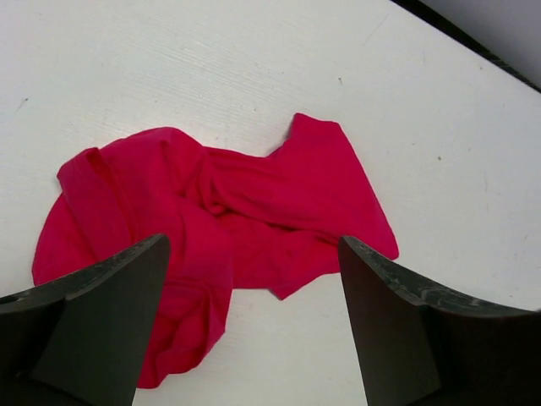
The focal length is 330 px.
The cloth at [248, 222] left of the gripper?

yes

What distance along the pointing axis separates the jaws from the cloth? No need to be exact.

about 13 cm

